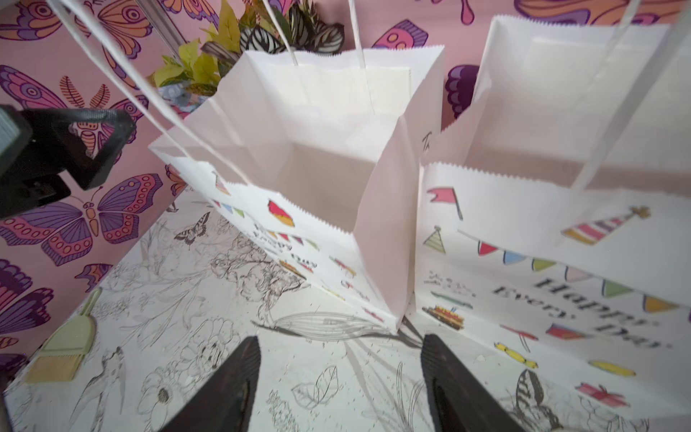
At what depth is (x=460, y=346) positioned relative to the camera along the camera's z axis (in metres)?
0.299

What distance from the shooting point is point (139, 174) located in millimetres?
606

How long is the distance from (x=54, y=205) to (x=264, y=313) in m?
0.505

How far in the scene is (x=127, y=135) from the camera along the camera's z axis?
0.197 meters

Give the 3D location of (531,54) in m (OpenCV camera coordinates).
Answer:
(0.128, -0.098, 0.162)

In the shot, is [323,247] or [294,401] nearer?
[323,247]

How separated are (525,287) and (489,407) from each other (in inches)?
5.19

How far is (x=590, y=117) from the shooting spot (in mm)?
164

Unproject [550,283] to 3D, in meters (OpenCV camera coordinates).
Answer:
(0.128, 0.041, 0.147)

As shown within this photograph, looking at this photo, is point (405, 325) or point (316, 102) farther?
point (405, 325)

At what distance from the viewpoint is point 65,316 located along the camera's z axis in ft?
1.834

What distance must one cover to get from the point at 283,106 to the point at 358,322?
0.924ft

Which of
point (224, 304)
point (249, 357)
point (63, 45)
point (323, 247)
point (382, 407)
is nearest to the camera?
point (249, 357)

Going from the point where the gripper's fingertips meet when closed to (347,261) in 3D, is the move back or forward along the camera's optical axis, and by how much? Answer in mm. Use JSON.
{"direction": "forward", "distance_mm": 60}

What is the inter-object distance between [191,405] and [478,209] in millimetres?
137

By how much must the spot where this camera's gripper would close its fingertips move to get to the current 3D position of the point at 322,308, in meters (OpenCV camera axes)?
(-0.027, 0.086, 0.273)

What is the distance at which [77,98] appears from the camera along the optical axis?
0.488 m

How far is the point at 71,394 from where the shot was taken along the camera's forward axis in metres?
0.409

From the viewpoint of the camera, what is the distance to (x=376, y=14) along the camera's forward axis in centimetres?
34.3

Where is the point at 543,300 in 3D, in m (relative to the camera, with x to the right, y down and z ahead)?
(0.138, 0.056, 0.164)

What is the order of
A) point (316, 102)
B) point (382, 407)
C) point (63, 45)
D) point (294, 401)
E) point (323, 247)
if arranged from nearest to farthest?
point (323, 247) → point (316, 102) → point (382, 407) → point (294, 401) → point (63, 45)

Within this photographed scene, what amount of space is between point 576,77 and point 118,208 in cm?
81.6

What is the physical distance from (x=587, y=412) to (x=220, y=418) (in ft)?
1.170

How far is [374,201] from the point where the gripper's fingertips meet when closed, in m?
0.069

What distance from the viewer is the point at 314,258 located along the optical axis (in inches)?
8.02

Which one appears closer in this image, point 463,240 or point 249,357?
point 249,357

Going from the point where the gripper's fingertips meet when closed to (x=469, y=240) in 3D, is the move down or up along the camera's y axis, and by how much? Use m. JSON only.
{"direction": "up", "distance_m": 0.035}
